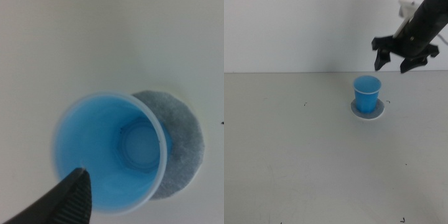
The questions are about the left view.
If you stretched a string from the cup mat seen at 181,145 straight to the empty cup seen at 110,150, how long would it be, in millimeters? 59mm
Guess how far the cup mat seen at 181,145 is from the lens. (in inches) 9.6in
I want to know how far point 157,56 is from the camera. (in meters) 0.262m
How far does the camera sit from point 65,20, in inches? 11.5in
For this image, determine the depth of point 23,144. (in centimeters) 29.6cm
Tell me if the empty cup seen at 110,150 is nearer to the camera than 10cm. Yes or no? No
